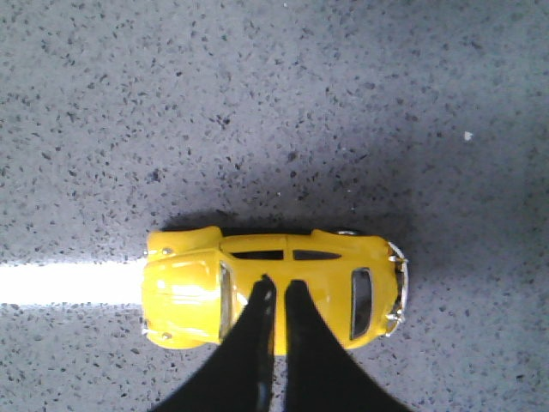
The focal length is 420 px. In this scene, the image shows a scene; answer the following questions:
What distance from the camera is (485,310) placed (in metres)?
0.191

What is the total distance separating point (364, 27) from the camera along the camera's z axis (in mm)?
182

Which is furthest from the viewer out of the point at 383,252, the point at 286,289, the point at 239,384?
the point at 383,252

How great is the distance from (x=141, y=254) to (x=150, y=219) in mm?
16

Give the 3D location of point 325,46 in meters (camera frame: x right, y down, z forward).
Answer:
(0.021, -0.065, 0.182)

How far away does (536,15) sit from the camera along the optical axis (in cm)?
18.4

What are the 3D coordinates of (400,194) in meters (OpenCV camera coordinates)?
(0.055, -0.001, 0.187)

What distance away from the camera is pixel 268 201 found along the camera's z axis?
18.6 cm

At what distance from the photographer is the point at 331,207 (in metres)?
0.187

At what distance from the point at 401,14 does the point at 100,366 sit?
20.4cm

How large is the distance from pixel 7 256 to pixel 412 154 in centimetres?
18.3

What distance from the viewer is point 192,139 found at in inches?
7.22

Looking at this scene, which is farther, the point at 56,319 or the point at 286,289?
the point at 56,319

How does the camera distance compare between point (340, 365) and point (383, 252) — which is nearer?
point (340, 365)

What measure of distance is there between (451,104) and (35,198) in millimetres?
186

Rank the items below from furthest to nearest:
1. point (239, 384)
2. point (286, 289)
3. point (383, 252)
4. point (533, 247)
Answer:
point (533, 247) > point (383, 252) > point (286, 289) > point (239, 384)

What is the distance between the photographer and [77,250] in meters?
0.185

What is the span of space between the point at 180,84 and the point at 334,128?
69 mm

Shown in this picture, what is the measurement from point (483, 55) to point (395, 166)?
0.061 m

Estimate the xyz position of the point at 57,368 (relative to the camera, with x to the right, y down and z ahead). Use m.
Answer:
(-0.098, 0.076, 0.189)

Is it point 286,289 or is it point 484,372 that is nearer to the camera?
point 286,289

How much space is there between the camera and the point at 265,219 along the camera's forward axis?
0.186 metres

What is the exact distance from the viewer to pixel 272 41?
0.182 metres
